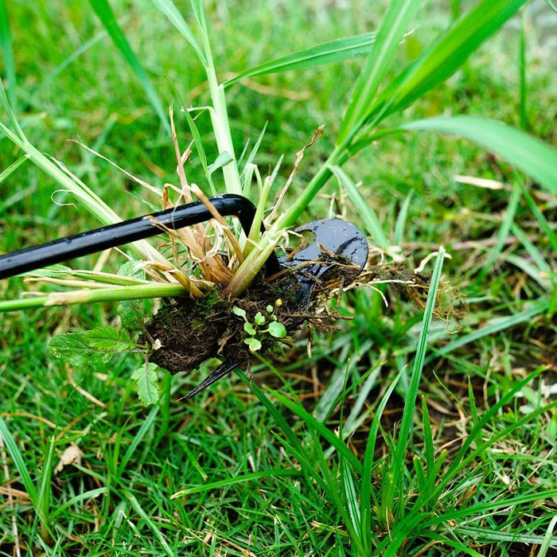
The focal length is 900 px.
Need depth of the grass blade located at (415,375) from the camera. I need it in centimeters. 40.7
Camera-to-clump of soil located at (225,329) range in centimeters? 41.8
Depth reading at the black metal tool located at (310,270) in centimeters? 43.4
